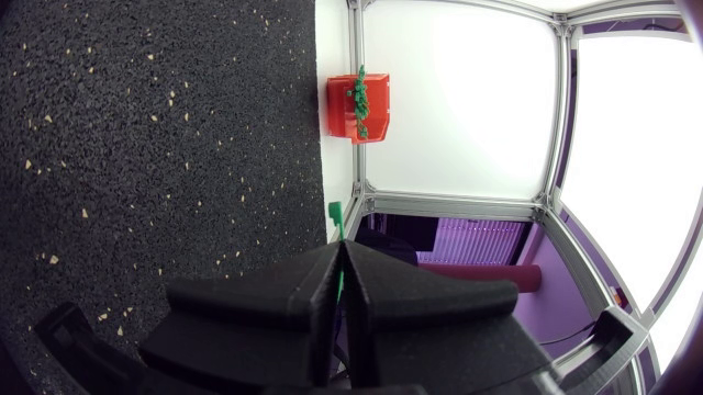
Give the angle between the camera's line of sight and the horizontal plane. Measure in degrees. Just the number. 11
